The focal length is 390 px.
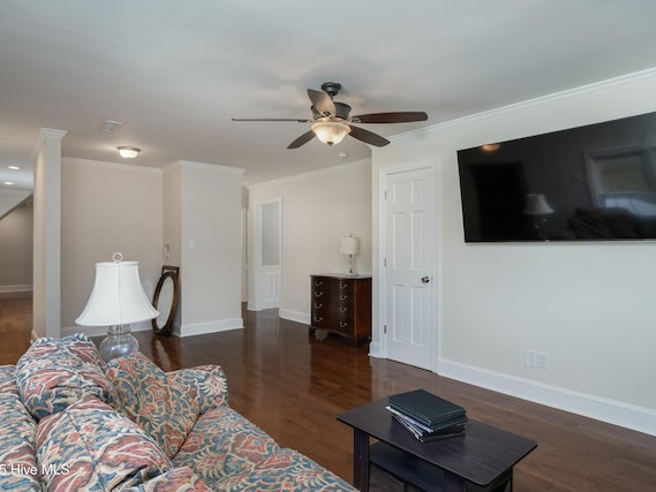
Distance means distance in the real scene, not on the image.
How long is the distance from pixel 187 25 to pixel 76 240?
172 inches

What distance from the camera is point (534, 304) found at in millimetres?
3229

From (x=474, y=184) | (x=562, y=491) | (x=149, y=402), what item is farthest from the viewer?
(x=474, y=184)

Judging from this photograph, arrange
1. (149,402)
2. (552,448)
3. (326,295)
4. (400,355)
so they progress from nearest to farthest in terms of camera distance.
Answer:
(149,402) → (552,448) → (400,355) → (326,295)

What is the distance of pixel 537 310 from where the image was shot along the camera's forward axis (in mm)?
3207

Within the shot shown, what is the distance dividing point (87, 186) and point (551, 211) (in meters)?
5.67

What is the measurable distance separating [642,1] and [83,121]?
427 cm

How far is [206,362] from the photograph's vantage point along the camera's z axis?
4225 millimetres

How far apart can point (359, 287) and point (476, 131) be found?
2.29 metres

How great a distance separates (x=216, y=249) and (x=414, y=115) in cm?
394

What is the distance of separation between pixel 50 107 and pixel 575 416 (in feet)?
16.0

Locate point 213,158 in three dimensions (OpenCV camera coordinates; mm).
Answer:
(-1525, -1172, 5302)

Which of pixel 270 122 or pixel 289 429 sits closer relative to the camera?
pixel 289 429

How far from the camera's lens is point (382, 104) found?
327cm

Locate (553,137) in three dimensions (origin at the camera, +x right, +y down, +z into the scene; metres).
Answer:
(1.73, -0.83, 2.99)

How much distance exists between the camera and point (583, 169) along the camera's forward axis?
112 inches

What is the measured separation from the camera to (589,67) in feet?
8.61

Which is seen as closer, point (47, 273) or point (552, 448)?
point (552, 448)

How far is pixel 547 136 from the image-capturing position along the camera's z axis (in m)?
3.03

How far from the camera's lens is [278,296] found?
790cm

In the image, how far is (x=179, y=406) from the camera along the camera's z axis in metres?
1.76

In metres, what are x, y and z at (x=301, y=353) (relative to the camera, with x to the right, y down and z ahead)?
(-0.31, 1.25, 4.62)

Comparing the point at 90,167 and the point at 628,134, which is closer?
the point at 628,134
